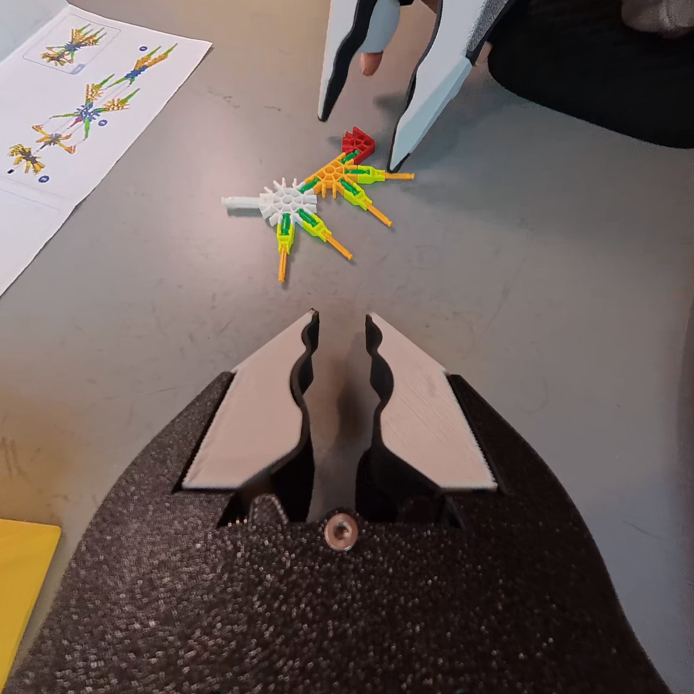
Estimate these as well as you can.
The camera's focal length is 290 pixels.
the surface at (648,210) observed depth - 0.198 m
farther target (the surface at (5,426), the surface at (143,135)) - the surface at (143,135)
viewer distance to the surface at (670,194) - 0.202 m
